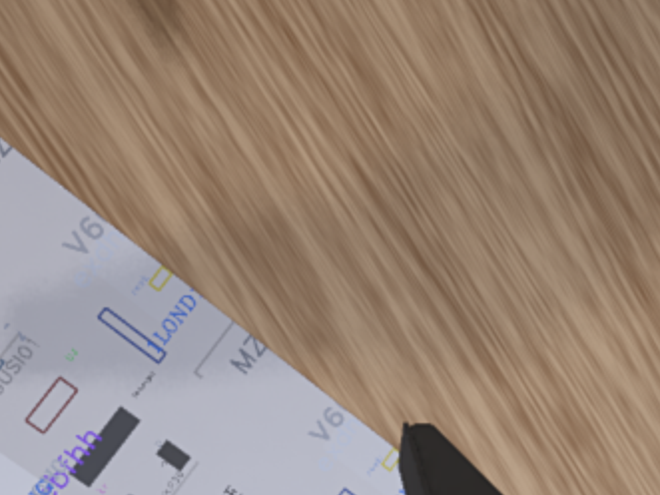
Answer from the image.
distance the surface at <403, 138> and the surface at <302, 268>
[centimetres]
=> 4.3 centimeters.
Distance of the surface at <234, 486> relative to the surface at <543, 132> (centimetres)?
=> 12.5 centimeters.
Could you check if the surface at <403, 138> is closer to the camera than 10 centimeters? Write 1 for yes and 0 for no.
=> 0
